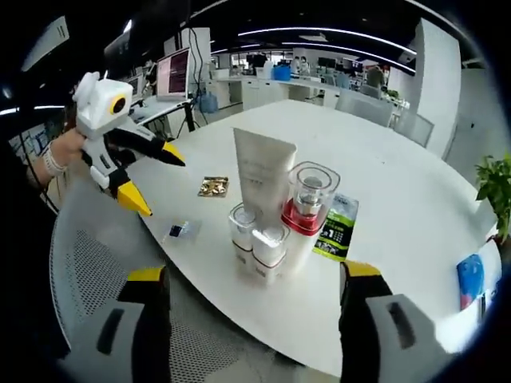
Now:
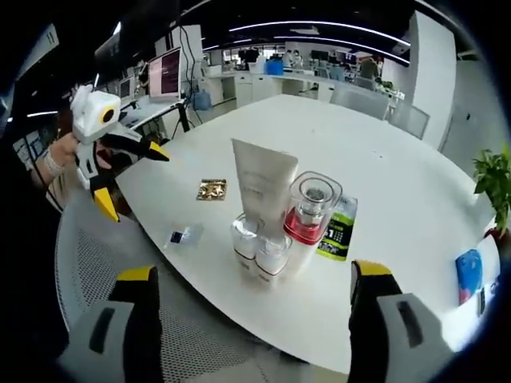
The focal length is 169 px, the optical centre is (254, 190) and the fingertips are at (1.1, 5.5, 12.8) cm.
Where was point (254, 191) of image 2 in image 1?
[253, 181]
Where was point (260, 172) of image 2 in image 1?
[260, 161]
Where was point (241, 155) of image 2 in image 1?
[241, 143]
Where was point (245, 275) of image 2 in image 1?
[242, 270]
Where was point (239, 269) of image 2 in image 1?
[236, 263]
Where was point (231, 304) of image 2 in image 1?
[227, 300]
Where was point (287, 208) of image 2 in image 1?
[285, 198]
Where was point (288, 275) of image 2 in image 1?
[285, 271]
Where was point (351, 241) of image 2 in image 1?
[350, 242]
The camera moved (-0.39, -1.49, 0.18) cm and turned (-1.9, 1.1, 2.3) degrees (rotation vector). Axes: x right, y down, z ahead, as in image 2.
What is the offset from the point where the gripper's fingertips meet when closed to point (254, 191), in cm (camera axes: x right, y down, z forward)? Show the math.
In image 1: (253, 181)
Lens distortion: small
Corrected for the turn = (253, 181) rotated by (1.9, -1.1, -2.3) degrees = (249, 175)
Parallax in y = 175 - 191 = -16 px
Pixels from centre = 175 - 190 = -15 px
Depth = (focal length * move down - pixels from centre * move ahead) / parallax = (169 * (-1.49) - (-15) * 0.18) / (-16) = (-251.81 - (-2.7)) / (-16) = -249.11 / (-16) = 15.6 cm
Right of the camera = (x - centre x) * depth / focal length = (254 - 254) * 15.6 / 169 = 0.0 cm
Down from the camera = (y - centre y) * depth / focal length = (191 - 190) * 15.6 / 169 = 0.1 cm
Offset = (right, down, depth) - fingertips = (0.0, 0.1, 15.6) - (1.1, 5.5, 12.8) = (-1.1, -5.4, 2.8) cm
Between the fingers? no
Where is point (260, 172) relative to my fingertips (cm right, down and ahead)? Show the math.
In image 1: (260, 161)
Lens distortion: small
Corrected for the turn = (260, 161) rotated by (1.9, -1.1, -2.3) degrees = (255, 155)
Parallax in y = 155 - 172 = -17 px
Pixels from centre = 155 - 190 = -35 px
Depth = (focal length * move down - pixels from centre * move ahead) / parallax = (169 * (-1.49) - (-35) * 0.18) / (-17) = (-251.81 - (-6.3)) / (-17) = -245.51 / (-17) = 14.4 cm
Right of the camera = (x - centre x) * depth / focal length = (260 - 254) * 14.4 / 169 = 0.5 cm
Down from the camera = (y - centre y) * depth / focal length = (172 - 190) * 14.4 / 169 = -1.5 cm
Offset = (right, down, depth) - fingertips = (0.5, -1.5, 14.4) - (1.1, 5.5, 12.8) = (-0.6, -7.0, 1.6) cm
Between the fingers? no
